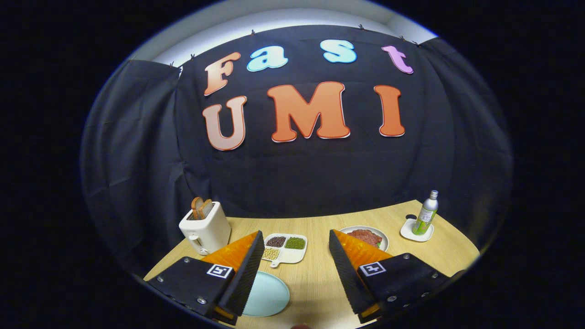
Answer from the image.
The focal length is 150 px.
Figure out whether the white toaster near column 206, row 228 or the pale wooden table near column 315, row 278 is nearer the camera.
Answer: The pale wooden table.
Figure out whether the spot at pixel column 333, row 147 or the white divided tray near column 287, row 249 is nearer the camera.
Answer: The white divided tray near column 287, row 249.
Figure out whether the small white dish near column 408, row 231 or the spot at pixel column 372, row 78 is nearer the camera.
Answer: The small white dish near column 408, row 231.
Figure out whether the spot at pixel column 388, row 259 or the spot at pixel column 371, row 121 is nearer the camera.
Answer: The spot at pixel column 388, row 259.
